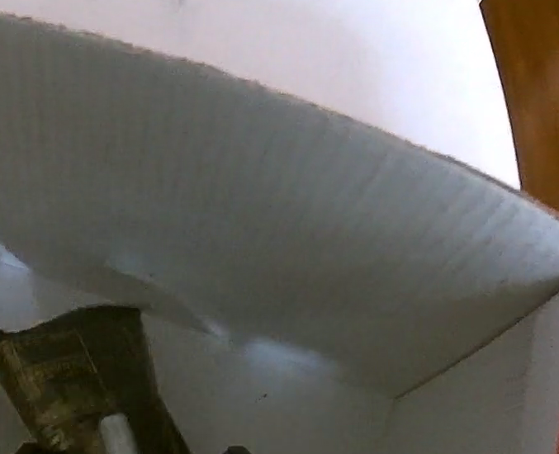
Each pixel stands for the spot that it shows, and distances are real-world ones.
line length the point at (322, 74) to the point at (514, 258): 6.9 in
sensor-to-point at (302, 54) distance: 11.4 in
line length the point at (302, 54) to the point at (78, 244): 6.4 in
